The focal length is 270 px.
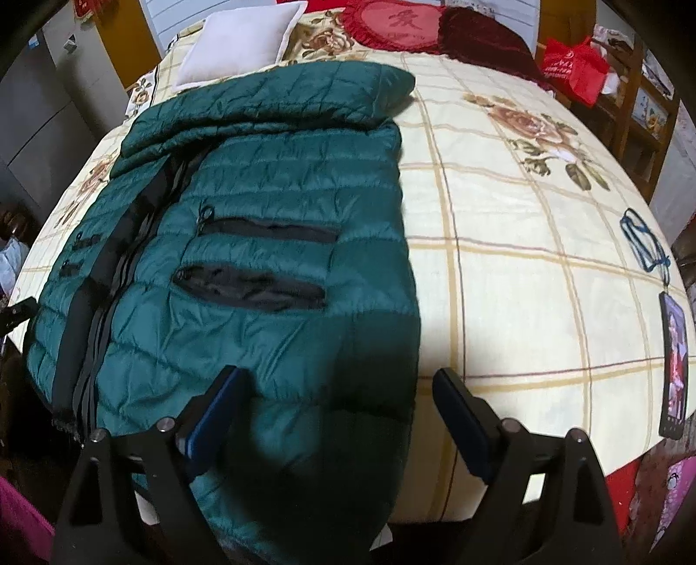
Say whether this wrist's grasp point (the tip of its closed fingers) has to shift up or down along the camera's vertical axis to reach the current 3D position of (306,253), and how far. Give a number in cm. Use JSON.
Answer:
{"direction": "up", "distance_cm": 6.2}

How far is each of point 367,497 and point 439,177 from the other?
23.6 centimetres

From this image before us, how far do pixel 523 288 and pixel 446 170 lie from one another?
13.0 centimetres

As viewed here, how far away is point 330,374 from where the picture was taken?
10.9 cm

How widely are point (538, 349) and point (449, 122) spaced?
0.937ft

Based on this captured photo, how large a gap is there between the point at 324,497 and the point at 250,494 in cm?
3.3

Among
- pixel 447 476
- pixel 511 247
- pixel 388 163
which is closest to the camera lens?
pixel 447 476

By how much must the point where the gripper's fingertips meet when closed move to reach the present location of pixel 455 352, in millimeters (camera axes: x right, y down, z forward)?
(68, -5, 11)

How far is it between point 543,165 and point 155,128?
489 mm

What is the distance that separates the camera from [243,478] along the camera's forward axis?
9.0cm

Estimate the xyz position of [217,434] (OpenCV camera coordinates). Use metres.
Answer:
(-0.042, 0.049, 0.079)

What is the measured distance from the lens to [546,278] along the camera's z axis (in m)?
0.152

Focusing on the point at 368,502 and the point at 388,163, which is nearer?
the point at 368,502

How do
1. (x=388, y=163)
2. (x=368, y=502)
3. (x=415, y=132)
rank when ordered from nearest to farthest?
1. (x=368, y=502)
2. (x=388, y=163)
3. (x=415, y=132)

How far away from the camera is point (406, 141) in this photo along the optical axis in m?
0.242

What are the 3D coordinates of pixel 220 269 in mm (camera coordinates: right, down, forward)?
(-73, -17, 155)

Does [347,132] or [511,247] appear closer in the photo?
[511,247]

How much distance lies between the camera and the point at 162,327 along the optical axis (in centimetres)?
14.0

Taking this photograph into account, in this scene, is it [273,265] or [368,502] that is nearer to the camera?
[368,502]

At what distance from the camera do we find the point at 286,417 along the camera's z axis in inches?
4.02

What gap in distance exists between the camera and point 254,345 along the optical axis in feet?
0.409

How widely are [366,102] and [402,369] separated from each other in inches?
9.55

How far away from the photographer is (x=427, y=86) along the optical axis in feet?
1.110

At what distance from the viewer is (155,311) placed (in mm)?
144

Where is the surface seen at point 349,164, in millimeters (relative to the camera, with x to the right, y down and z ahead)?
(10, -104, 191)

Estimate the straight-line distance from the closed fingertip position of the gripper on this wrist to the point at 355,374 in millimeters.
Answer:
24

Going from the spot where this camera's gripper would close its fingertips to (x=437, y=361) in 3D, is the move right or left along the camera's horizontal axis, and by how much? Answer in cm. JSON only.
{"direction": "right", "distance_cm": 5.6}
